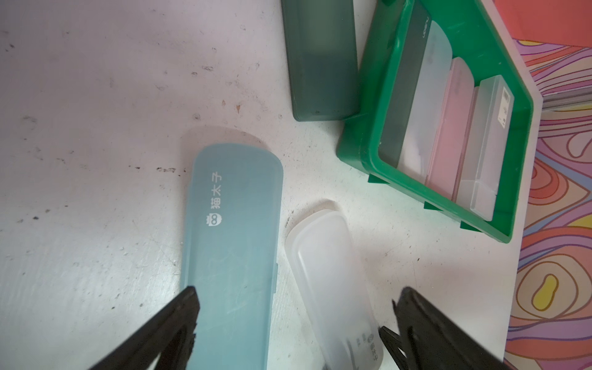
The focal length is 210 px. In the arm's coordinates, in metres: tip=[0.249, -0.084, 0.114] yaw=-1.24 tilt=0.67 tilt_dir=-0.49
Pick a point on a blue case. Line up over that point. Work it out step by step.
Blue case: at (229, 267)
Spot straight below the gripper: (244, 245)
Error right in the picture ≈ -0.013 m
Error up in the picture ≈ -0.016 m
Picture right, in the arm's axes = (cos(yaw), sin(yaw)) = (cos(-1.24), sin(-1.24)) = (0.325, -0.946)
Picture up, in the arm's axes = (-sin(yaw), cos(yaw)) = (0.946, 0.325)
Move = error right * picture right + error up * picture up = -0.013 * (0.325, -0.946) + (-0.016) * (0.946, 0.325) = (-0.019, 0.007) m
New position = tip + move = (0.249, -0.084) + (-0.019, 0.007) = (0.230, -0.077) m
Distance to move = sqrt((-0.019)^2 + 0.007^2) = 0.02025 m
Lined up before moving (within 0.02 m)? 0.02025 >= 0.02, so no
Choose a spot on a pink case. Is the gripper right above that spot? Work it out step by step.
Pink case: at (451, 135)
Spot straight below the gripper: (244, 245)
Error right in the picture ≈ 0.310 m
Error up in the picture ≈ 0.107 m
Picture right, in the arm's axes = (cos(yaw), sin(yaw)) = (cos(-1.24), sin(-1.24)) = (0.325, -0.946)
Picture up, in the arm's axes = (-sin(yaw), cos(yaw)) = (0.946, 0.325)
Move = error right * picture right + error up * picture up = 0.310 * (0.325, -0.946) + 0.107 * (0.946, 0.325) = (0.202, -0.258) m
New position = tip + move = (0.249, -0.084) + (0.202, -0.258) = (0.451, -0.342) m
Distance to move = sqrt(0.202^2 + (-0.258)^2) = 0.328 m
Lined up (within 0.02 m)? 0.328 >= 0.02, so no
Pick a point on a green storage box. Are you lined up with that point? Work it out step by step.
Green storage box: at (461, 17)
Spot straight below the gripper: (244, 245)
Error right in the picture ≈ 0.277 m
Error up in the picture ≈ 0.243 m
Picture right, in the arm's axes = (cos(yaw), sin(yaw)) = (cos(-1.24), sin(-1.24)) = (0.325, -0.946)
Picture up, in the arm's axes = (-sin(yaw), cos(yaw)) = (0.946, 0.325)
Move = error right * picture right + error up * picture up = 0.277 * (0.325, -0.946) + 0.243 * (0.946, 0.325) = (0.320, -0.183) m
New position = tip + move = (0.249, -0.084) + (0.320, -0.183) = (0.569, -0.267) m
Distance to move = sqrt(0.320^2 + (-0.183)^2) = 0.369 m
Lined up (within 0.02 m)? 0.369 >= 0.02, so no
